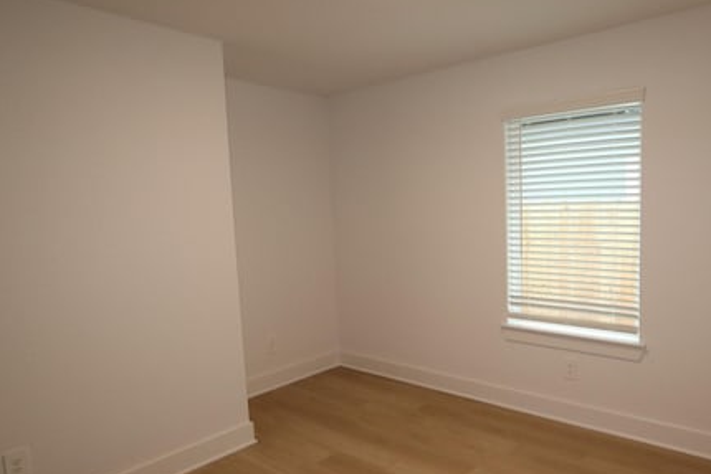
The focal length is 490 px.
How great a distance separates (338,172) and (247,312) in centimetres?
142

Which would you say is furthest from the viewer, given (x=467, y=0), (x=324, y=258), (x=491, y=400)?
(x=324, y=258)

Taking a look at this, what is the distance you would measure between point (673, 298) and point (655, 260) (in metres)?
0.23

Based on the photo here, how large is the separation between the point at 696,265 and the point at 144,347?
2.96 m

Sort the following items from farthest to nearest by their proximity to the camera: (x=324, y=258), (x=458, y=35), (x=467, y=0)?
(x=324, y=258) > (x=458, y=35) > (x=467, y=0)

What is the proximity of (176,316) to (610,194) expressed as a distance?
8.45 feet

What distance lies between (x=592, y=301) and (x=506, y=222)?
76 cm

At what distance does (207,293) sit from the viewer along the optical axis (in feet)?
9.65

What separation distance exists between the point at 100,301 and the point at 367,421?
1.74 metres

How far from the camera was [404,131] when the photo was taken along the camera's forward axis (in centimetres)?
381

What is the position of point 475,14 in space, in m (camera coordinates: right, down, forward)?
(0.63, -1.16, 2.51)

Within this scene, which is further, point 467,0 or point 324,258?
point 324,258

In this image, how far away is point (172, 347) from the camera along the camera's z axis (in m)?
2.81

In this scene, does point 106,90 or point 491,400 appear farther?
point 491,400

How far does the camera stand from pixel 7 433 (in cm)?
231

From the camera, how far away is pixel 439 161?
11.8ft

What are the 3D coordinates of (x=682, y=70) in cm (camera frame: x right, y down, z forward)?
(172, -88, 239)

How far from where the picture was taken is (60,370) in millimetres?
2449

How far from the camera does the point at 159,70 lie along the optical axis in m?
2.77

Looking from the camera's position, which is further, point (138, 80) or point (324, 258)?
point (324, 258)

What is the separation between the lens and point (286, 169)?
4.15 meters

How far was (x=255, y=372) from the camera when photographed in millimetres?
3944

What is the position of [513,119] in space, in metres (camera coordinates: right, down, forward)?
(1.05, -0.77, 3.13)
